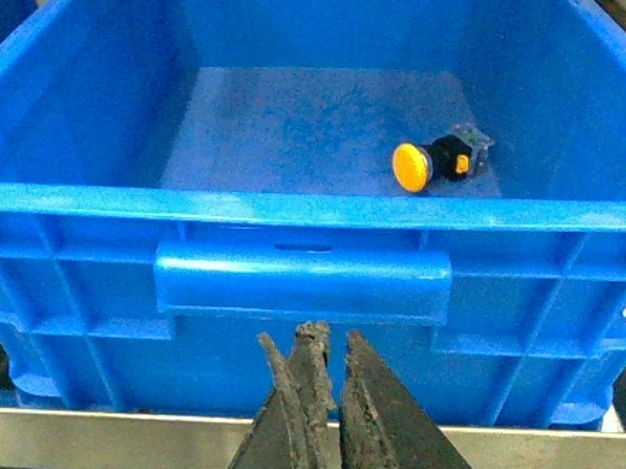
Question: Depth check: is the spot at (268, 267) in front of the spot at (221, 56) from the camera's point of view? True or false?
Answer: True.

Question: is the camera less than 100 millimeters away from the spot at (606, 220)
True or false?
Answer: False.

Question: Tell me how far it is between the spot at (93, 356) and the spot at (584, 350). Answer in millimetres. Roughly is fine. Digits only.
Answer: 217

Question: Compute the depth of the spot at (142, 168) in camera coordinates. Answer in millimetres. Roughly is fine. Digits only.
Answer: 487

